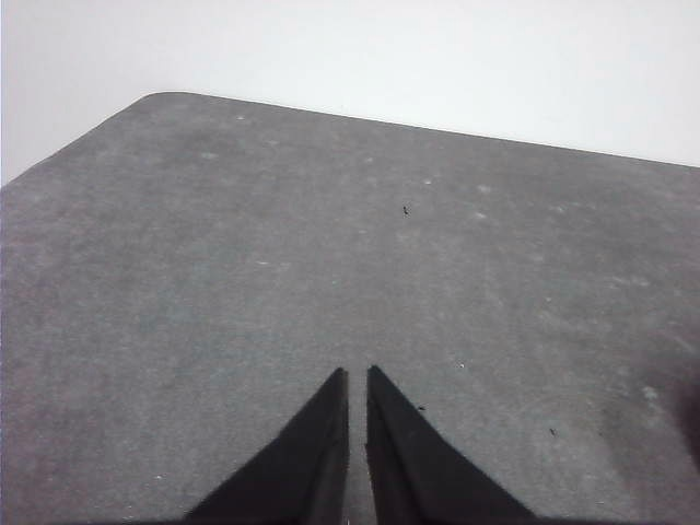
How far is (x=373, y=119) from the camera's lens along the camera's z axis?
708 mm

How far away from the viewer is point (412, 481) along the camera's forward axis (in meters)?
0.07

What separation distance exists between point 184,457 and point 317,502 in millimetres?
175

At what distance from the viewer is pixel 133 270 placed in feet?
1.14

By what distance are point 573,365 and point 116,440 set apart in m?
0.27

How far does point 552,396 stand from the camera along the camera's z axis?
0.30 metres

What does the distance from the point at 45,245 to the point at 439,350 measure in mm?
286

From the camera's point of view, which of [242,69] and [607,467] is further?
[242,69]

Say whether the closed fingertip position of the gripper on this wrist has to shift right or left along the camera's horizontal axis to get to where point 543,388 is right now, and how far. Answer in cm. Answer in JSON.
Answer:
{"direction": "right", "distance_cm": 11.0}

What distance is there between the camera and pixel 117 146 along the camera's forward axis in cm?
51.8

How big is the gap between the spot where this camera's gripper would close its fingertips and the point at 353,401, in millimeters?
156

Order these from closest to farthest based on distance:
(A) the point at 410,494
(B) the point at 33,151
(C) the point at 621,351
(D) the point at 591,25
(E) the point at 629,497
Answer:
(A) the point at 410,494 < (E) the point at 629,497 < (C) the point at 621,351 < (D) the point at 591,25 < (B) the point at 33,151

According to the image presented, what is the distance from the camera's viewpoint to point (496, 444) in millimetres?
260

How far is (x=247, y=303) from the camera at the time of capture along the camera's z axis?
33.2cm

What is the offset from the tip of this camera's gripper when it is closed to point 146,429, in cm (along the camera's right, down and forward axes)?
(-10.4, 5.1, 11.9)

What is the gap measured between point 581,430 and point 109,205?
1.264ft

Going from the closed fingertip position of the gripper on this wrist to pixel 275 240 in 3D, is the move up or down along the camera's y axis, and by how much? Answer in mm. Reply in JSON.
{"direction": "up", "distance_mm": 48}

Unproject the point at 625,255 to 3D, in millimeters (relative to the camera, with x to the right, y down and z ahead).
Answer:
(247, -7, 461)

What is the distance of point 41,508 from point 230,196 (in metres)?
0.30

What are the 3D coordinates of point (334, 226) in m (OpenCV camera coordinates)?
(-0.021, -0.032, 0.435)

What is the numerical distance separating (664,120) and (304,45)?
0.51 m

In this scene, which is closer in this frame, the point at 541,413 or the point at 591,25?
the point at 541,413

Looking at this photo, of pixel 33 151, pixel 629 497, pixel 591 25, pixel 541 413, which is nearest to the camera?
pixel 629 497

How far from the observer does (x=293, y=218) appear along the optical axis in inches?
17.27

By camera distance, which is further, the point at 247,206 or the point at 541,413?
the point at 247,206

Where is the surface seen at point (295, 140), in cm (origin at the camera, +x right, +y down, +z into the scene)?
(-7.6, -14.9, 60.3)

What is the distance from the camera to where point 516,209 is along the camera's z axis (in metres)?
0.52
